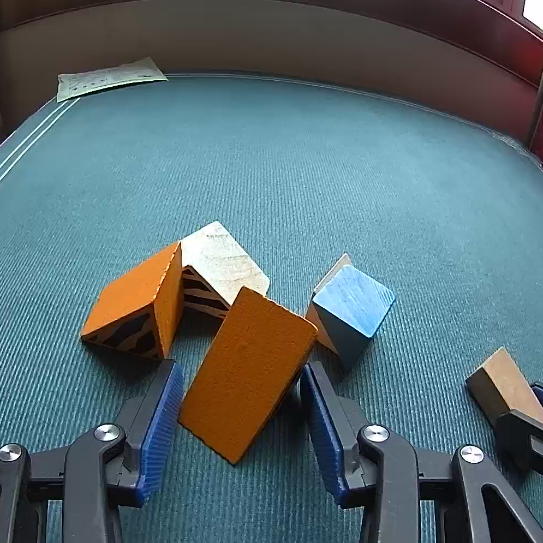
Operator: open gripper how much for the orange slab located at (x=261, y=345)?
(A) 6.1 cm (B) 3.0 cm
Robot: (B)
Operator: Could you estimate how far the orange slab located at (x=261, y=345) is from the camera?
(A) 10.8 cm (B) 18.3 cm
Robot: (A)
